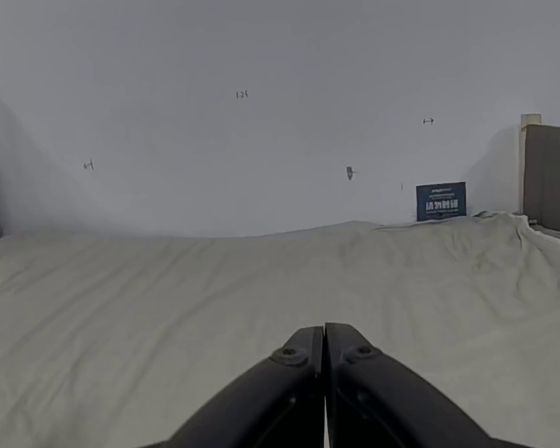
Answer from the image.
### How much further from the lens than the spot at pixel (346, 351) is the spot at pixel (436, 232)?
94.8 centimeters

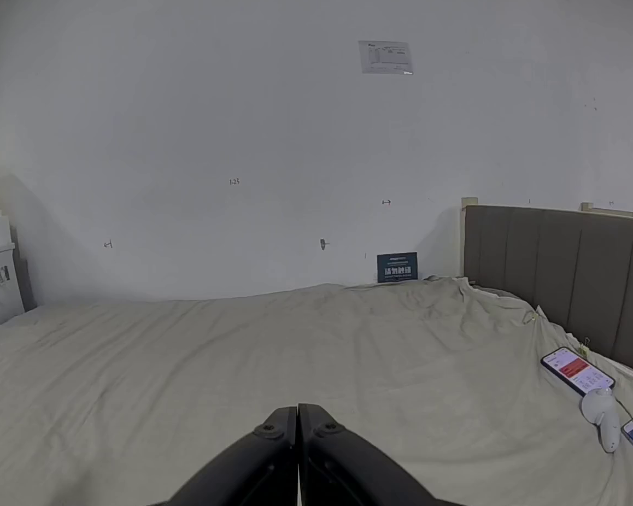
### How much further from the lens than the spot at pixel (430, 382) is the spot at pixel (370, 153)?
69.1 centimeters

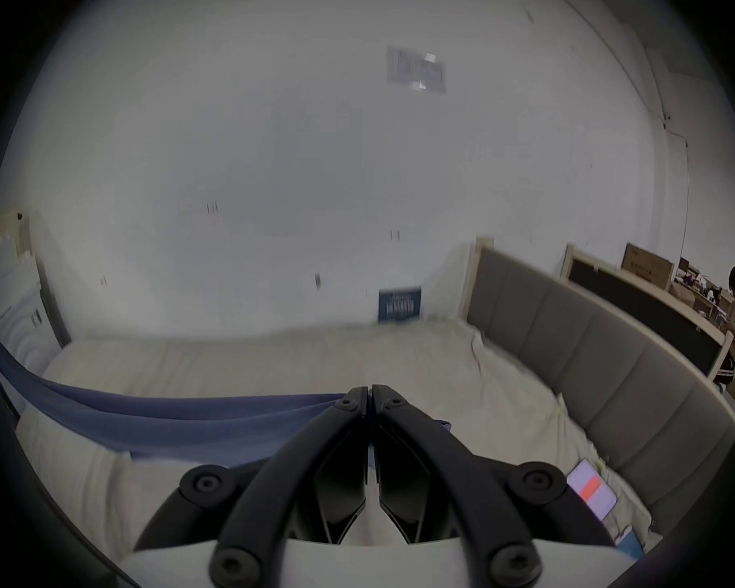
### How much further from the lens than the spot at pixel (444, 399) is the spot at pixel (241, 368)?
8.6 centimeters

